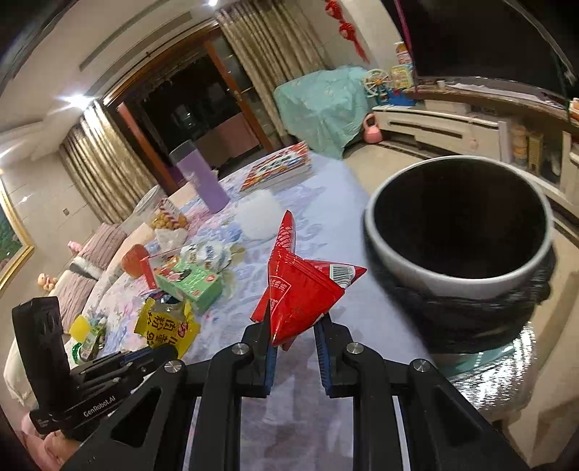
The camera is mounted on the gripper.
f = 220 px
> Please tell me the depth of point (231, 146) as seen from the camera.
3506 mm
> If I'm looking through this camera, how far away is point (457, 283)?
116 mm
> Estimate the distance from the camera to point (421, 85).
986 mm
> If I'm looking through this camera, how far away is point (193, 69)?
2332 mm
